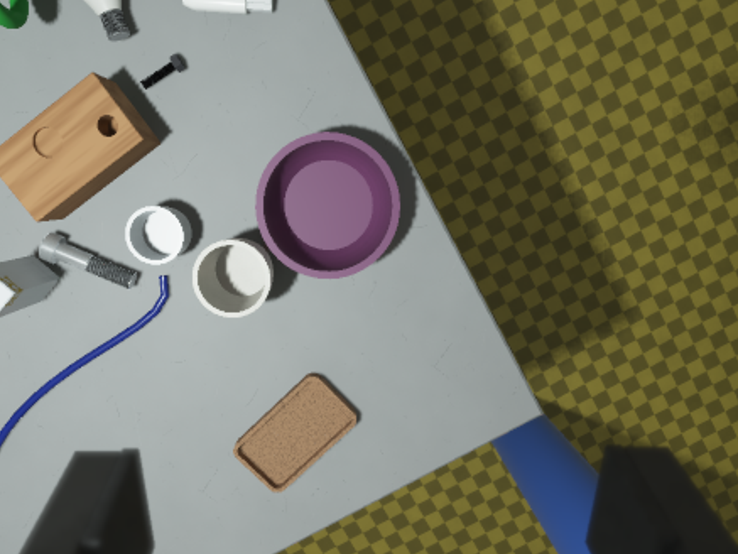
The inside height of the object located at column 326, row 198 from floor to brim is 0.034 meters.
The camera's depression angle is 82 degrees.
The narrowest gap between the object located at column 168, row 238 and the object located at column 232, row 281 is 0.014 meters.
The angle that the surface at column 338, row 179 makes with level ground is 0 degrees.
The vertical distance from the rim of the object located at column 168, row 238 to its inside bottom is 0.025 meters.
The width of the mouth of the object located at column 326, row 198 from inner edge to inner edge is 0.077 meters.
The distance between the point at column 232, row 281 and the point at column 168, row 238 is 0.049 meters.
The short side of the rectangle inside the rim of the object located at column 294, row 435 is 0.041 meters.
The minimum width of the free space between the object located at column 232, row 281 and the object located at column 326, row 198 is 0.005 meters.
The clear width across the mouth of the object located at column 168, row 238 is 0.030 meters.
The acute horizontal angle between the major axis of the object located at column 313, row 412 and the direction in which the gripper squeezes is 44 degrees.
